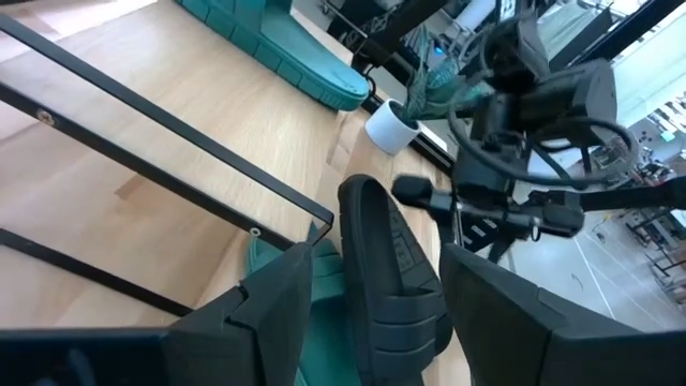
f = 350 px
Putting the teal slide at [255, 23] into the spot the black slide at [399, 317] currently occupies means moving it which way in the image, right or left? Right.
Tap the teal slide at [255, 23] on its side farthest from the black slide at [399, 317]. Does it scoot right or left as the camera sees it? Right.
